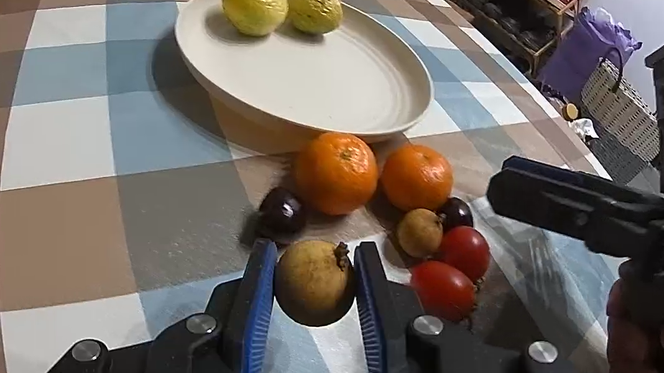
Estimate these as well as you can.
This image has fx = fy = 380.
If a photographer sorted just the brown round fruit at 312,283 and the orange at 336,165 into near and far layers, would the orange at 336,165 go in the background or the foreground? the background
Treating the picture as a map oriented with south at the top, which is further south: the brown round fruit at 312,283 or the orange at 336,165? the orange
